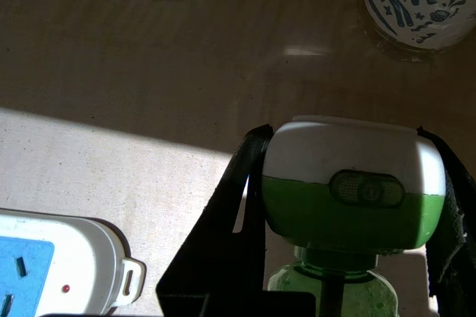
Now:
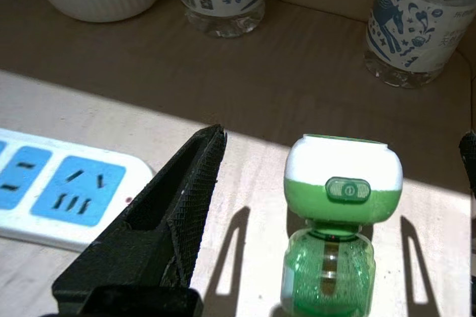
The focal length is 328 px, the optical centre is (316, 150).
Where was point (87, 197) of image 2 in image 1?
[8, 292]
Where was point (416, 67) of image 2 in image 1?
[431, 43]
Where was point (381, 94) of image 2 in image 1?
[382, 72]
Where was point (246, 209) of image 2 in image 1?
hidden
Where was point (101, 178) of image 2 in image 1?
[22, 262]
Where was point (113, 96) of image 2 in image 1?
[23, 106]
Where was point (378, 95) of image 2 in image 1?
[378, 75]
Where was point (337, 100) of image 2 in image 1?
[326, 87]
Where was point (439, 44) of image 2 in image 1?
[468, 18]
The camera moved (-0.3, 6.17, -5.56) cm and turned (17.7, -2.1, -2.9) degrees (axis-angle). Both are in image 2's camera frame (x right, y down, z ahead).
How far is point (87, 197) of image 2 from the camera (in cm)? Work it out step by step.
Match in image 1: (8, 292)
Lens distortion: small
With the camera's turn undone = (8, 292) rotated by (-17.7, 2.1, 2.9) degrees = (-39, 407)
Disparity in y = 407 - 197 = 210 px
Pixels from centre = 407 - 150 = 257 px
Depth = (focal length × move down - pixels from centre × move ahead) / disparity = (328 × 6.17 - 257 × (-5.56)) / 210 = (2023.76 - (-1428.92)) / 210 = 3452.68 / 210 = 16.4 cm
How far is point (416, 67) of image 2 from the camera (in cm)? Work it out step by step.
Match in image 1: (431, 43)
Lens distortion: small
With the camera's turn undone = (431, 43) rotated by (-17.7, 2.1, 2.9) degrees = (442, 153)
Disparity in y = 153 - 67 = 86 px
Pixels from centre = 153 - 150 = 3 px
Depth = (focal length × move down - pixels from centre × move ahead) / disparity = (328 × 6.17 - 3 × (-5.56)) / 86 = (2023.76 - (-16.68)) / 86 = 2040.44 / 86 = 23.7 cm
